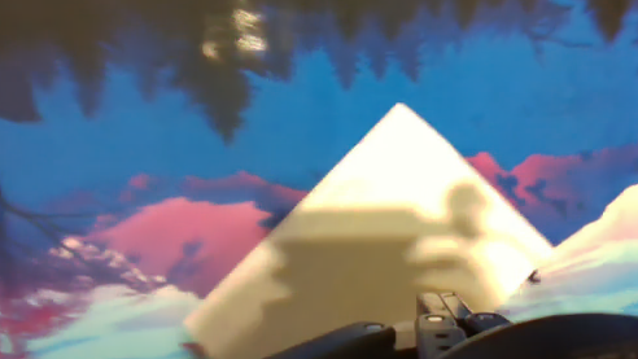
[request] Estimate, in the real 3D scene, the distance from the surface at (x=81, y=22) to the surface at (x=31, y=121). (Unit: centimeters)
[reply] 7.1 centimetres
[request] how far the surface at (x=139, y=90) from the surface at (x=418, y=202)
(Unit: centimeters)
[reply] 20.5 centimetres
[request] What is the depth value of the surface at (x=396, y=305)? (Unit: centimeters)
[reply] 42.3 centimetres
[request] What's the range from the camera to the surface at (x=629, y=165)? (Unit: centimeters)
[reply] 43.0 centimetres
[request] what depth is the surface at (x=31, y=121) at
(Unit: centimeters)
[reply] 38.8 centimetres
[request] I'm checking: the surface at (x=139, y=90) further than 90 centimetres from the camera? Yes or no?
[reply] no
